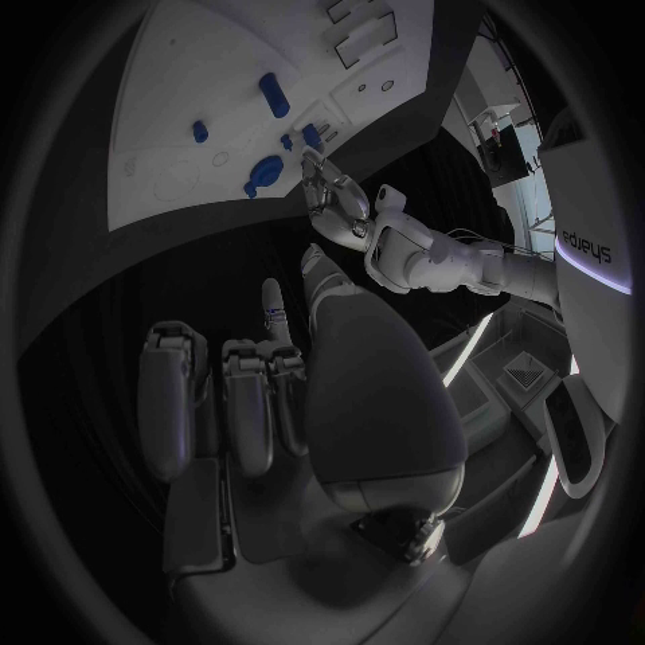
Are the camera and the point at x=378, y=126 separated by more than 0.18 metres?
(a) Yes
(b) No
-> (a)
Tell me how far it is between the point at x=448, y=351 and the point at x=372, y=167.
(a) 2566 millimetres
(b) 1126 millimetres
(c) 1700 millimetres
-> (a)
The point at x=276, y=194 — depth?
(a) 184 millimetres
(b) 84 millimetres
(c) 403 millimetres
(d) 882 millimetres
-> (c)
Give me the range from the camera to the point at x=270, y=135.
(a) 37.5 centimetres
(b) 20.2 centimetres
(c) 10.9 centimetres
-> (b)
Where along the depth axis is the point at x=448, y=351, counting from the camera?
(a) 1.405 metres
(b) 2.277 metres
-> (b)
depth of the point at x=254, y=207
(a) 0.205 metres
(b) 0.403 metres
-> (b)
